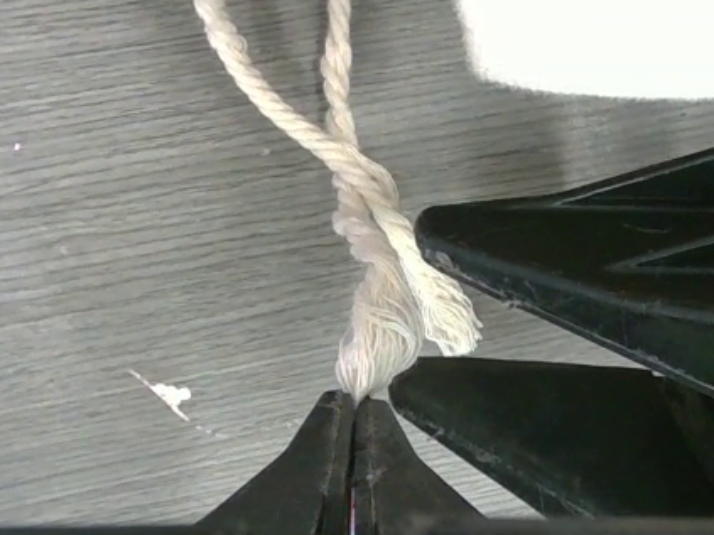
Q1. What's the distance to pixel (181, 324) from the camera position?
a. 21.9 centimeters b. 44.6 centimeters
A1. a

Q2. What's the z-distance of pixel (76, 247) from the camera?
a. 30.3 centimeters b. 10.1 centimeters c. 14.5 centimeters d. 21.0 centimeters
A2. d

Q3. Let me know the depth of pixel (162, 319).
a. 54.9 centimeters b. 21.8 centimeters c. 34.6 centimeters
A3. b

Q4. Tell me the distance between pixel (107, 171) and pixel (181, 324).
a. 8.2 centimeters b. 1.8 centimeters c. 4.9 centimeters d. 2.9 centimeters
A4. c

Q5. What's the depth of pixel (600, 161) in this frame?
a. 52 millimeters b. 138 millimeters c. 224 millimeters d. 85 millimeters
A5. c

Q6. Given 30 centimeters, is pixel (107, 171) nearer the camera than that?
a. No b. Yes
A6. b

